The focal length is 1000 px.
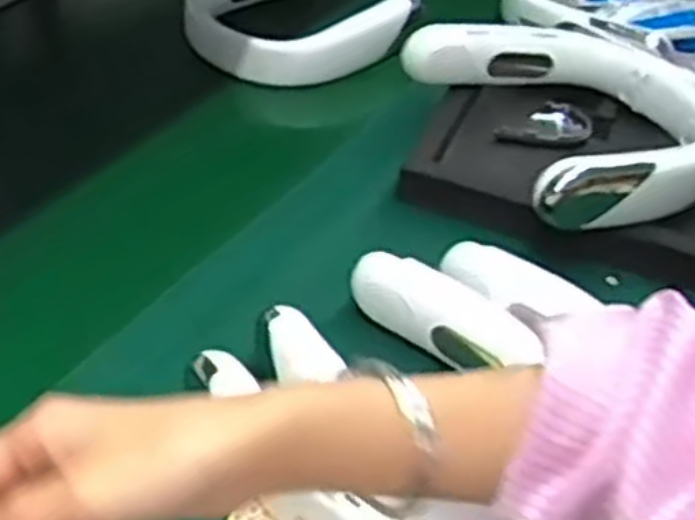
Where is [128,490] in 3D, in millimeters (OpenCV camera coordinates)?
(-79, 83, 358)

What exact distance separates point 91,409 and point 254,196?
0.483 meters

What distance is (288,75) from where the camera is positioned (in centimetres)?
91.0

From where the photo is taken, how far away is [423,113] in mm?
827

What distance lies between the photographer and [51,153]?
1963 millimetres

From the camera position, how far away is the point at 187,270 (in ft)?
2.865

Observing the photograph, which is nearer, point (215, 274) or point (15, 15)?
point (215, 274)

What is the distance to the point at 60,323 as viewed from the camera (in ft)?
2.881

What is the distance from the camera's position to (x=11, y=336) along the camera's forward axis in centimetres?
86.9

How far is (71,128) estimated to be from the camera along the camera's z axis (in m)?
1.940

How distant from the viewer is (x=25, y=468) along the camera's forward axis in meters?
0.381

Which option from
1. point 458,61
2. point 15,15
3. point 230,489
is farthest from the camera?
point 15,15

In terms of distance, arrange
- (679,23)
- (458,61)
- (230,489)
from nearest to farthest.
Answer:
1. (230,489)
2. (458,61)
3. (679,23)

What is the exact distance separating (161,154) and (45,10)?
3.664 ft

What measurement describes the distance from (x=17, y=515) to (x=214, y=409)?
0.084 m

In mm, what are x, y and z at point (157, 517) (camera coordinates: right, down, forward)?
(-69, 94, 363)

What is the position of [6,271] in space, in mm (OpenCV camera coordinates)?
(-304, 11, 871)

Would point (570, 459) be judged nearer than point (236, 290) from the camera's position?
Yes

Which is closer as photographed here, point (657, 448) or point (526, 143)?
point (657, 448)

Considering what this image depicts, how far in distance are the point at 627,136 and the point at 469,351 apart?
361mm

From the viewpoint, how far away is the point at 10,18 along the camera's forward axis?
1.819 m

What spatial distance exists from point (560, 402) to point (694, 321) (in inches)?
2.59

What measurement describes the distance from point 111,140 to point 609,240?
1.394m
